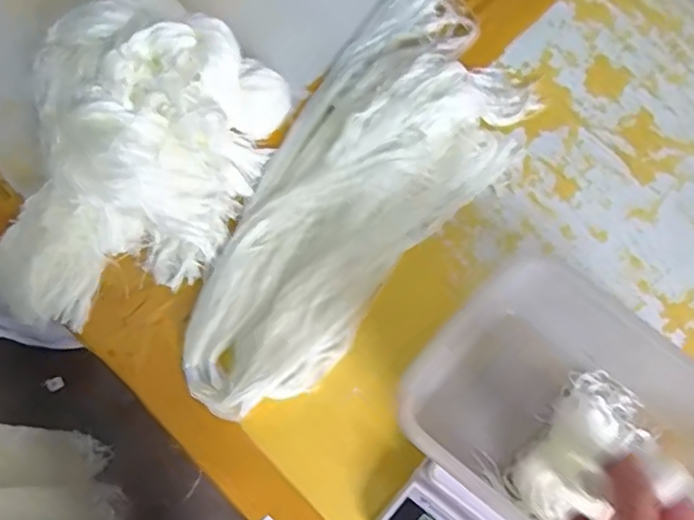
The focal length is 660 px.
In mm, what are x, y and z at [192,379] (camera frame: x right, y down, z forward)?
(-151, 116, 611)

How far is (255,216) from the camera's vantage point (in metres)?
0.684

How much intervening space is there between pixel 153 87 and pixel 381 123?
0.232m

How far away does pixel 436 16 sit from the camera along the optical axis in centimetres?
81.6

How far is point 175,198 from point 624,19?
0.552 meters

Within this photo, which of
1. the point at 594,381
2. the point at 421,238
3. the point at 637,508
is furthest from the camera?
the point at 421,238

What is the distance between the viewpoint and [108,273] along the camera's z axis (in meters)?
0.644

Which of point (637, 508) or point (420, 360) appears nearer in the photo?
point (637, 508)

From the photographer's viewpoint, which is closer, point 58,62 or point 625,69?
point 58,62

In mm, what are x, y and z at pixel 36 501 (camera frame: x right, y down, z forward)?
(-297, 230, 564)

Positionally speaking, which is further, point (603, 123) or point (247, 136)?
point (603, 123)

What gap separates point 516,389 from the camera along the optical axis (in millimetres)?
624

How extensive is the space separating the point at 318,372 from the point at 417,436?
123 mm

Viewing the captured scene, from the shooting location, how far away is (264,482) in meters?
0.611

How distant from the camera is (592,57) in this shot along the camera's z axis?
2.712 feet

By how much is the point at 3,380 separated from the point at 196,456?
866 mm

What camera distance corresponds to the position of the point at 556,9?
848 millimetres

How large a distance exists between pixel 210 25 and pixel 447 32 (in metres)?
0.284

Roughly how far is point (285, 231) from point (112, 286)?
0.185 m

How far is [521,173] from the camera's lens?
29.79 inches

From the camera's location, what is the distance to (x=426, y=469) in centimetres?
59.2

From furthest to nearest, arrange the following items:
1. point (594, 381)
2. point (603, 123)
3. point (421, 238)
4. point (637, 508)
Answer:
point (603, 123) > point (421, 238) > point (594, 381) > point (637, 508)

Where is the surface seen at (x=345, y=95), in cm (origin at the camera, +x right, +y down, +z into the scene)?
(-0.8, -16.9, 75.1)
